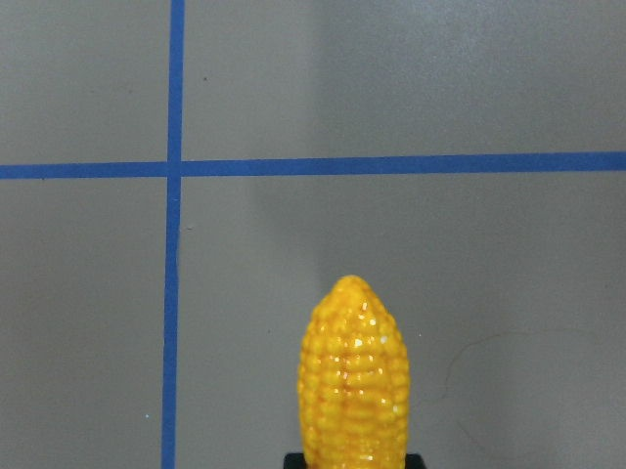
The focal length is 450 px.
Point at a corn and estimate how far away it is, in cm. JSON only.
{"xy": [353, 370], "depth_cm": 13.8}
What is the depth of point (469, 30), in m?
0.25
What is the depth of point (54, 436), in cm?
32.1
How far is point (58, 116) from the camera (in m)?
0.32
